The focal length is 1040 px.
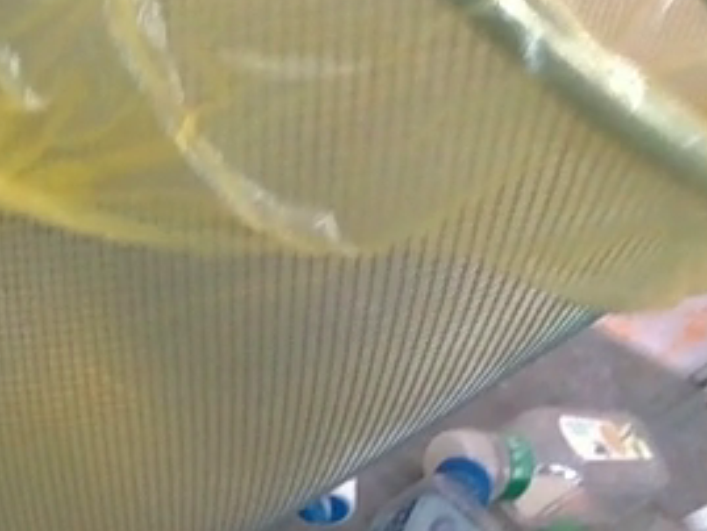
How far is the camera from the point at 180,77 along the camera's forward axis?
7.52 inches

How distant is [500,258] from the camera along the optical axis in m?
0.22

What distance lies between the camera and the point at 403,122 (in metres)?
0.19

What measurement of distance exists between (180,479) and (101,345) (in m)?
0.06

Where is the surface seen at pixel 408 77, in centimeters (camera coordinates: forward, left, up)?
(18.4, -0.9, 3.2)

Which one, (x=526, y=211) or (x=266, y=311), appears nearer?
(x=526, y=211)

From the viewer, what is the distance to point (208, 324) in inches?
9.28

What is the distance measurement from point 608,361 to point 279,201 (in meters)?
0.69

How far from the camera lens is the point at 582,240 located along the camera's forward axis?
22.0 centimetres

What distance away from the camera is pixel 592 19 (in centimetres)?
38.7

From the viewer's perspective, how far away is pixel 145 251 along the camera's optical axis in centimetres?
22.4

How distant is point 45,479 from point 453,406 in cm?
11.7

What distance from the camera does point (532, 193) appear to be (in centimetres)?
20.4

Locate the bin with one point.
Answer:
[274, 201]

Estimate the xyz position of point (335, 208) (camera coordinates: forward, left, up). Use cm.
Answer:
(20.3, 0.4, 1.1)

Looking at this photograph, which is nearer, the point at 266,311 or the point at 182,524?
the point at 266,311

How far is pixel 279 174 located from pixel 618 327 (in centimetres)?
77.8
